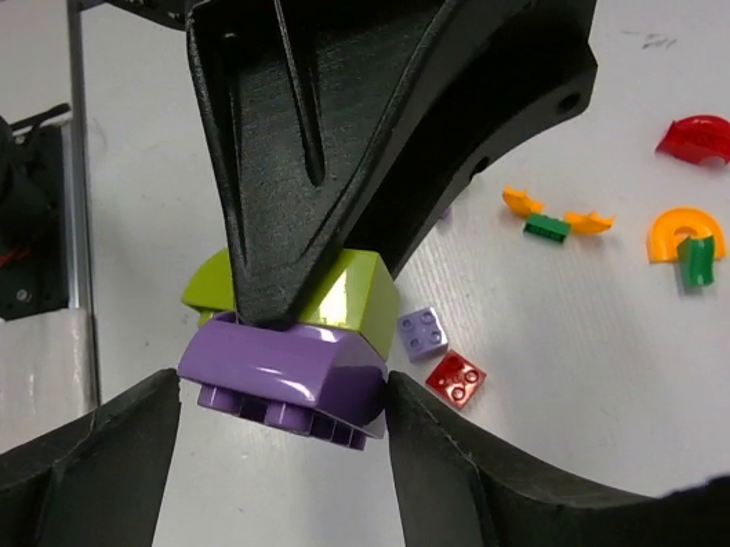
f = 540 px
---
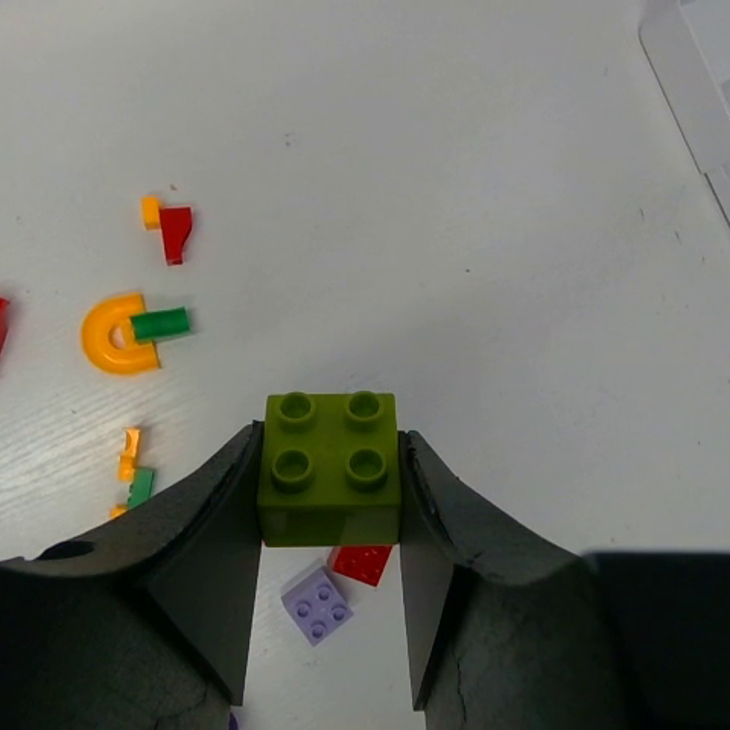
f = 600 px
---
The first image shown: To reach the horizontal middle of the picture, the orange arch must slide left.
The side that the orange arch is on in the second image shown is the left.
